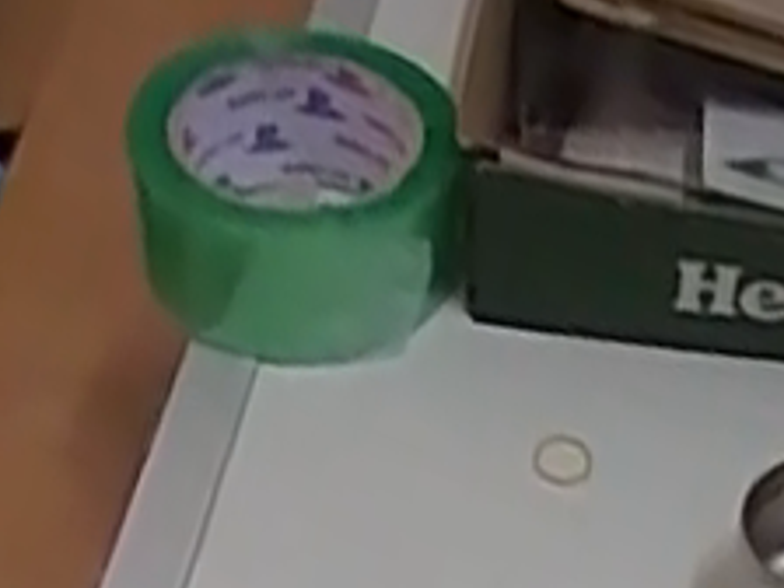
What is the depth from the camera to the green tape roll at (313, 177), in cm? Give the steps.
Edges: (130, 179), (462, 179)
Actual size across the view ≈ 10.8 cm
Size in pixels = 462 - 130 = 332 px
Focal length ≈ 1980 px
Depth = focal length × actual size / size in pixels = 1980 × 10.8 / 332 = 64.4 cm
